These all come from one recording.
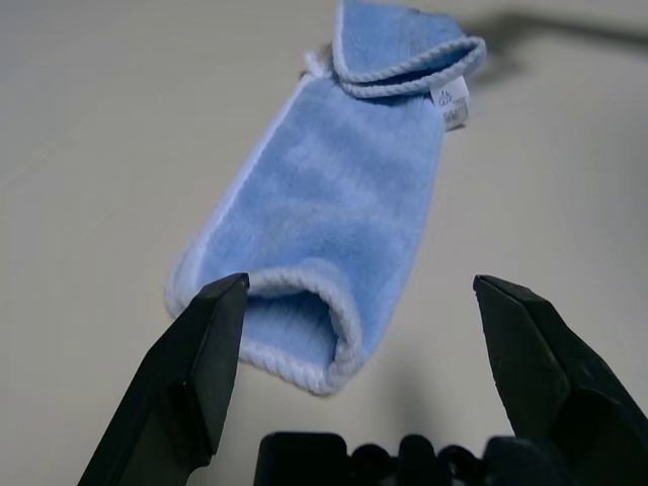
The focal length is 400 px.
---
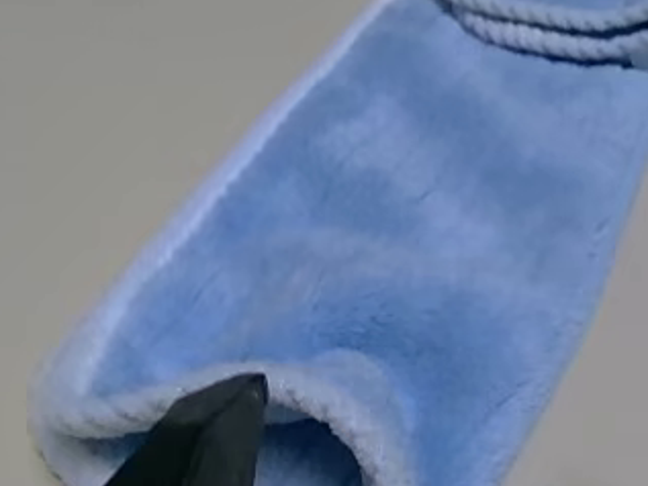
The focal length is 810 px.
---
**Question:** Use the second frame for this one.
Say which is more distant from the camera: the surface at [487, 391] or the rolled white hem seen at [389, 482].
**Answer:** The surface at [487, 391]

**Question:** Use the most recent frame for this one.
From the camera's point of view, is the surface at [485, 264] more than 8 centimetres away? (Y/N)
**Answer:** Y

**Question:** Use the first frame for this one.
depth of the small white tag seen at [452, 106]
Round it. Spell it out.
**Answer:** Twenty-two centimetres

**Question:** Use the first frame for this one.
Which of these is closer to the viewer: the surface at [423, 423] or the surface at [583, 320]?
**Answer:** The surface at [423, 423]

